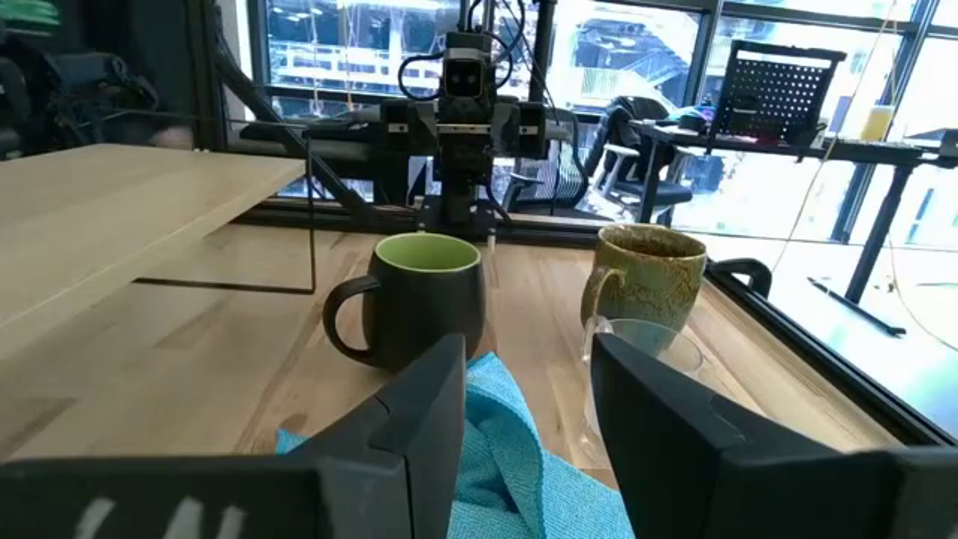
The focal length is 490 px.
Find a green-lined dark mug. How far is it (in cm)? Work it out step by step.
Position in the image: (424, 286)
Edges: (325, 303), (484, 303)
Span in pixels = 484 - 325 = 159 px
Actual span ≈ 12.2 cm
Distance from the camera = focal length × actual span / span in pixels = 490 × 12.2 / 159 = 37.6 cm
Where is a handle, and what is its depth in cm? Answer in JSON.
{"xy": [361, 285], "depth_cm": 36.2}
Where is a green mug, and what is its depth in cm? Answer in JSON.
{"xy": [644, 285], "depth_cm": 43.2}
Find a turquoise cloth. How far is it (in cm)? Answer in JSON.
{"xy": [527, 496], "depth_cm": 25.4}
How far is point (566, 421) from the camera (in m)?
0.38
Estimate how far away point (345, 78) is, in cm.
333.7
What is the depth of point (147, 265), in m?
0.24
